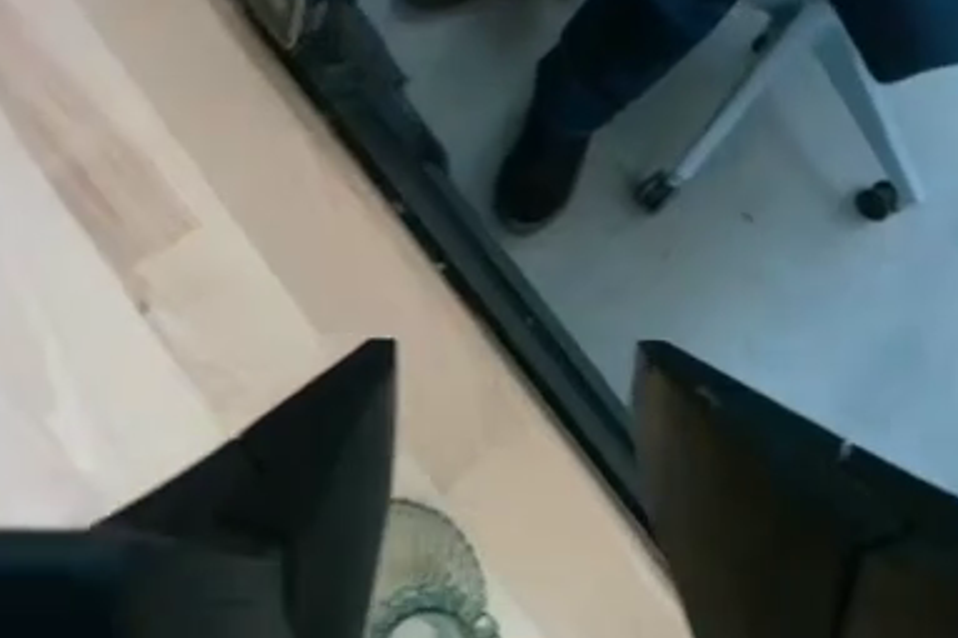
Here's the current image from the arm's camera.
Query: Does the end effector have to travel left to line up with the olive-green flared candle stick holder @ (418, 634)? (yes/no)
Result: yes
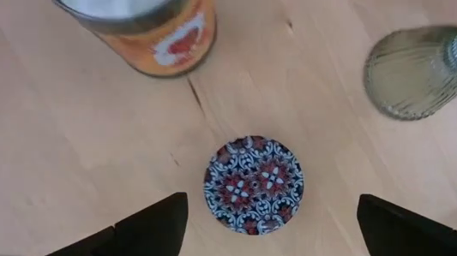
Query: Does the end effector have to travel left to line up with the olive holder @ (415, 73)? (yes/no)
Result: no
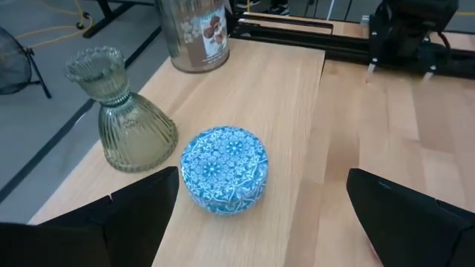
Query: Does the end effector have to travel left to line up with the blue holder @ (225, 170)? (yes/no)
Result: yes
